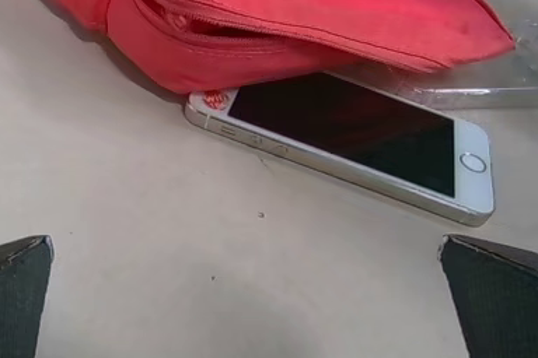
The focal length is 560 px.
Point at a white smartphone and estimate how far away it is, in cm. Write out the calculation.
Location: (422, 157)
Edges: (236, 89), (492, 182)
Span in the image = √((492 − 236)² + (182 − 89)²) = 272 px
Physical span ≈ 10.5 cm
Distance from the camera = focal length × physical span ÷ span in the image = 560 × 10.5 ÷ 272 = 21.6 cm
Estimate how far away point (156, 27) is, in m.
0.193
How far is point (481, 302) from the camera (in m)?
0.086
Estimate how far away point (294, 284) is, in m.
0.166
